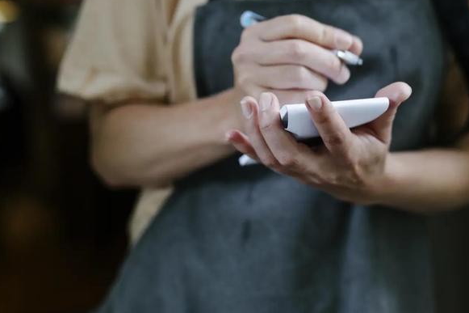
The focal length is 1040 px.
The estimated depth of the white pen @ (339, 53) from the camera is 89.7 centimetres.
